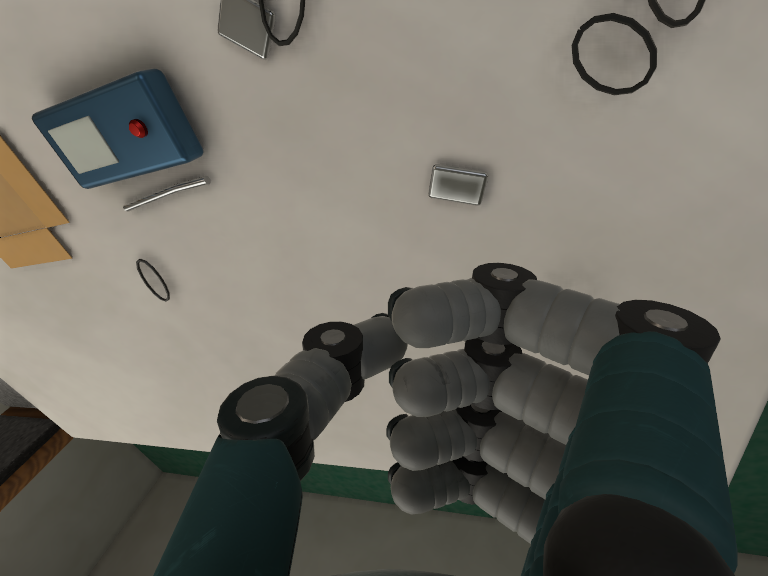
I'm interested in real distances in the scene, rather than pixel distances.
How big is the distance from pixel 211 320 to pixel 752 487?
2234 mm

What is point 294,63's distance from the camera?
1.115 ft

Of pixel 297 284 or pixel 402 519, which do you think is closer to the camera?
pixel 297 284

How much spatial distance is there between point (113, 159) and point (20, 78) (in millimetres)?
151

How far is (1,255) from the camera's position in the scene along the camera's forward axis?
627mm

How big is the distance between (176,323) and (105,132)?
1.100 feet

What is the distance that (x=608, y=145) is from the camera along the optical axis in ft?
1.04

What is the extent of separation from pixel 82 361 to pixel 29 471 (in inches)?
33.67

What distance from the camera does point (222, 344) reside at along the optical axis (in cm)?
63.5

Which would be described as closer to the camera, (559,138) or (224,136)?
(559,138)

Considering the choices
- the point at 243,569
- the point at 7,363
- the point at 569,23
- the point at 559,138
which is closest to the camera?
the point at 243,569

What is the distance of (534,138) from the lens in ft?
1.08

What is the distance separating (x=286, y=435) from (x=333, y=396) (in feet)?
0.07

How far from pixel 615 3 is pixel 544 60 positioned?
53 mm

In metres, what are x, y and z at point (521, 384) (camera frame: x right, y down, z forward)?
(0.035, 0.025, 0.094)

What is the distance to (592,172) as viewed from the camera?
1.092 ft

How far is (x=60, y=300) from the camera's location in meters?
0.68

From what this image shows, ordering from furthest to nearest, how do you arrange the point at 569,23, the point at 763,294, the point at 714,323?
the point at 714,323, the point at 763,294, the point at 569,23

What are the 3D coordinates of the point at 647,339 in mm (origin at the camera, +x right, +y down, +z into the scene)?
(49, 10, 68)

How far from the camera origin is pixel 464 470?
0.397 ft

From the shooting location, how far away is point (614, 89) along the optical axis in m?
0.28

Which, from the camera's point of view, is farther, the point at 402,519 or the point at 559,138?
the point at 402,519

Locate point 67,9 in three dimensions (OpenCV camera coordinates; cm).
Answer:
(-31.3, -27.5, 36.1)
